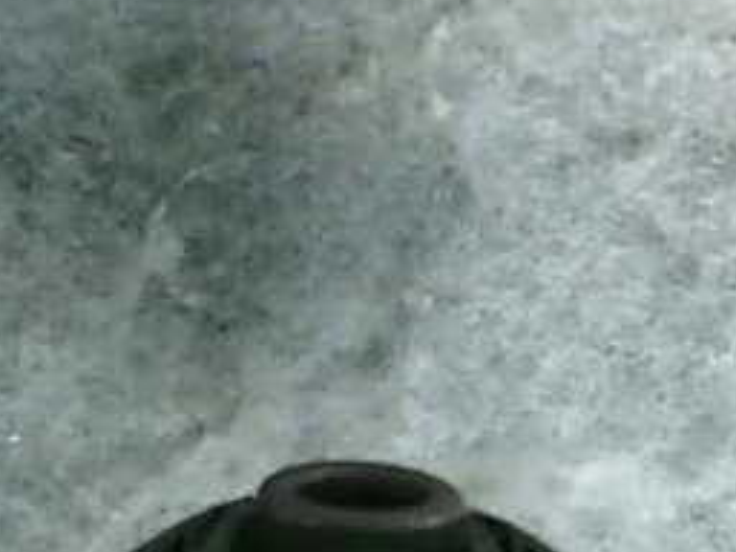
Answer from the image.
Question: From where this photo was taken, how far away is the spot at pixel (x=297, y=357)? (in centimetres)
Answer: 18.3 cm

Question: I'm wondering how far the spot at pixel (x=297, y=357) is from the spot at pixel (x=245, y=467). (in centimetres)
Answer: 1.7 cm

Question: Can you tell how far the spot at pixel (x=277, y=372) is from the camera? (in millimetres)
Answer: 182 mm

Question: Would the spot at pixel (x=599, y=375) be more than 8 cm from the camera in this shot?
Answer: Yes

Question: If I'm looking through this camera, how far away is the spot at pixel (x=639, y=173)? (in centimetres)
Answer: 18.8 cm

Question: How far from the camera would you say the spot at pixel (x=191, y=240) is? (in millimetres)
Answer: 184 mm

